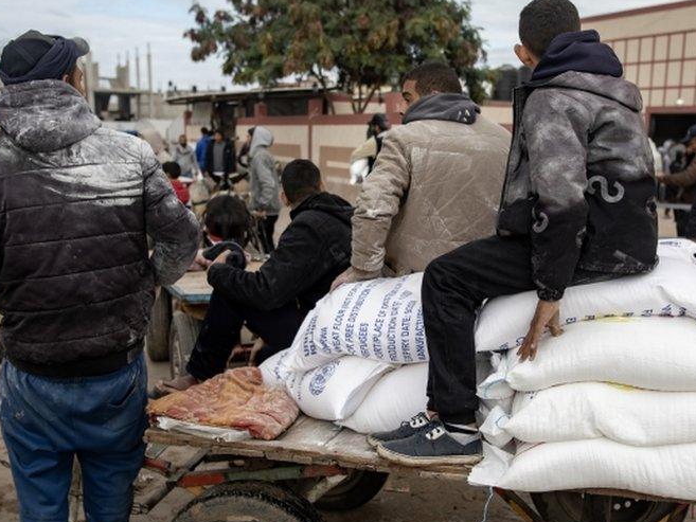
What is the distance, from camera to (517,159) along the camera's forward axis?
2.57 meters

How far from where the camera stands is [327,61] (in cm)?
1435

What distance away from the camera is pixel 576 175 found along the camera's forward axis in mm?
2338

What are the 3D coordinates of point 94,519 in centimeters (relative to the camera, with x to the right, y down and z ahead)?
(-100, 103, 296)

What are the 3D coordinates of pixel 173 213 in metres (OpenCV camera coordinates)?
(-0.65, -0.18, 2.78)

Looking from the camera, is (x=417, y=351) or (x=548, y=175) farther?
(x=417, y=351)

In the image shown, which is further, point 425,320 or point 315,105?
point 315,105

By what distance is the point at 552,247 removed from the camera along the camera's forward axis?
7.71 ft

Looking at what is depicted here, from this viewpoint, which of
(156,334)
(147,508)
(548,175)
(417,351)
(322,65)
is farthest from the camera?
(322,65)

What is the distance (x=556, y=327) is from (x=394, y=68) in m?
13.0

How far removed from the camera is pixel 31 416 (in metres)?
2.74

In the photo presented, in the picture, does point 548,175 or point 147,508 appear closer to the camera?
point 548,175

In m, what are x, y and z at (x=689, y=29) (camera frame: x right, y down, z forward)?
(7.32, -4.98, 16.01)

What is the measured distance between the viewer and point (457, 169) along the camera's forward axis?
125 inches

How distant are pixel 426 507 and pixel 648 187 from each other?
237 centimetres

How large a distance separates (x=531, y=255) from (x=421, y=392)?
26.4 inches

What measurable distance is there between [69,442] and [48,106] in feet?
4.00

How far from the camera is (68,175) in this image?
2561 millimetres

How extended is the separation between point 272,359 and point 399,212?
0.87 metres

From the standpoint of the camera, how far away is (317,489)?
2.85 metres

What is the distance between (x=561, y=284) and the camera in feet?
7.81

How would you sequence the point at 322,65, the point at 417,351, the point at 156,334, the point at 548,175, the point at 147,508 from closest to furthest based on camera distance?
the point at 548,175 < the point at 417,351 < the point at 147,508 < the point at 156,334 < the point at 322,65

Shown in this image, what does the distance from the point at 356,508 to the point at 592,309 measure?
83.2 inches
